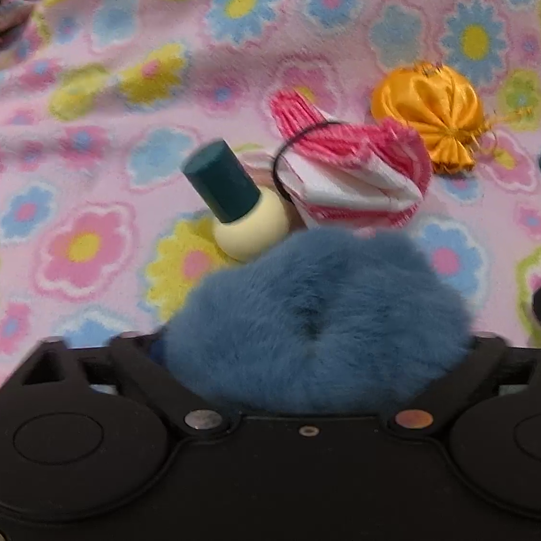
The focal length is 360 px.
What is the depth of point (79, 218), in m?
0.178
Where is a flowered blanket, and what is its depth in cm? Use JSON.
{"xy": [162, 34], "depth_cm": 23.5}
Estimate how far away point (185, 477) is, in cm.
4.5
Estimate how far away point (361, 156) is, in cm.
13.5
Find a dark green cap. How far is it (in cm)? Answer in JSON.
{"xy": [215, 172], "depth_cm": 14.5}
